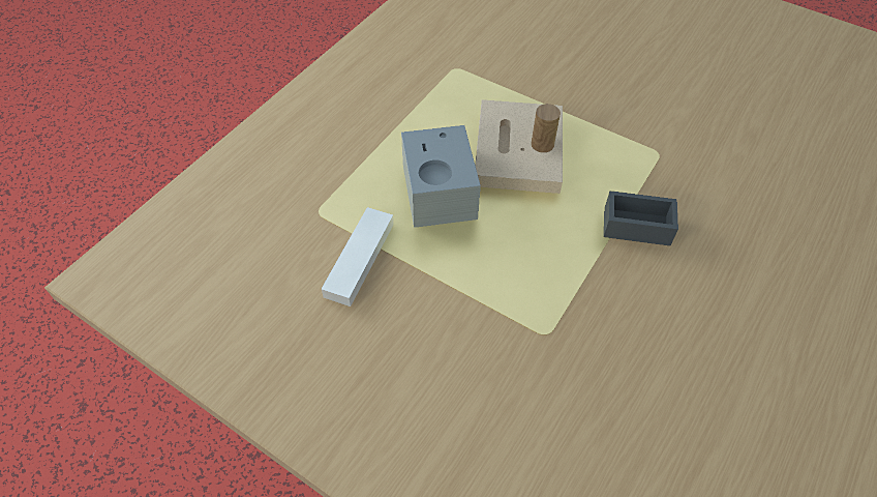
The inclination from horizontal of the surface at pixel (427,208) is 90 degrees.
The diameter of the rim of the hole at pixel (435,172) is 4 cm.
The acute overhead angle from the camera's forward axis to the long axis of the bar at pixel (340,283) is 20 degrees.
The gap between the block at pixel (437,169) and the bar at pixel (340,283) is 2 cm.
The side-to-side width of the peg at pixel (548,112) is 3 cm.
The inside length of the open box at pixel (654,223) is 7 cm.
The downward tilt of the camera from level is 54 degrees.
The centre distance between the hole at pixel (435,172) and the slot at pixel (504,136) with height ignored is 13 cm.
